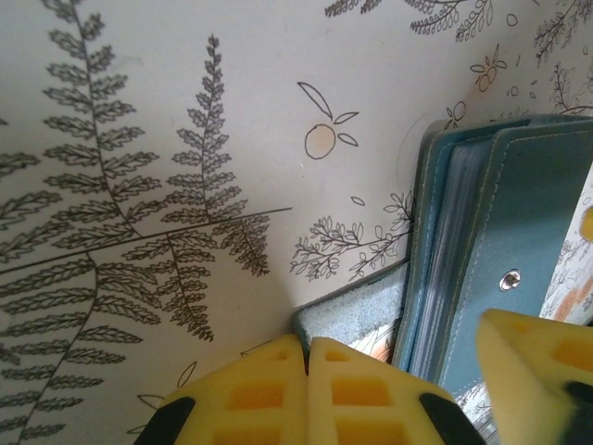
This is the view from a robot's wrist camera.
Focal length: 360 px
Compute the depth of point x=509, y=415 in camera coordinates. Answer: Around 8.7 cm.
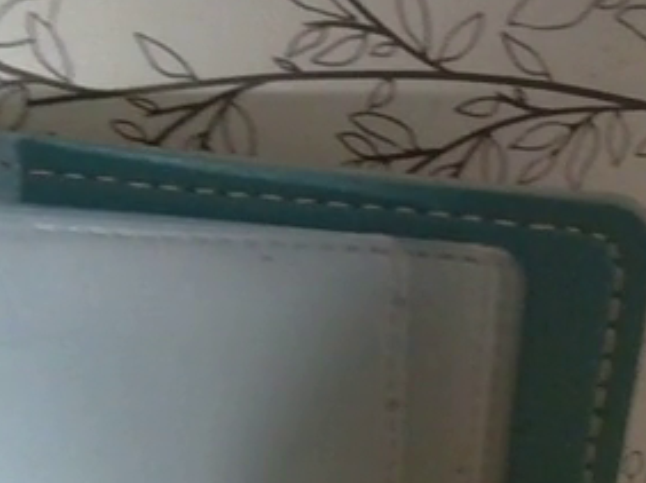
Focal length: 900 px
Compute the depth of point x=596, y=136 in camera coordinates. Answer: Around 9.0 cm.
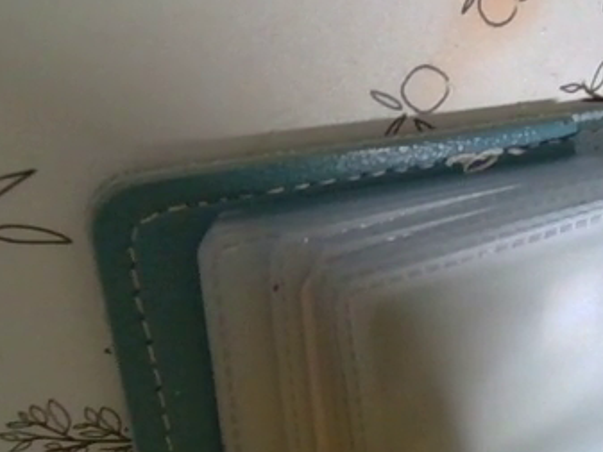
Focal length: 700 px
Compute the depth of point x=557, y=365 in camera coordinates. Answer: Around 8.7 cm.
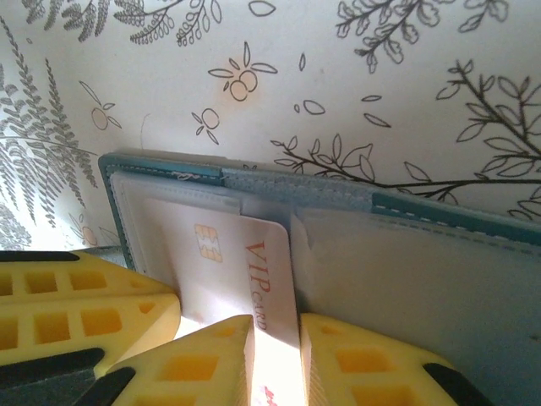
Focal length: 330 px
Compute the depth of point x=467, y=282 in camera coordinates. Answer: Around 6.5 cm.
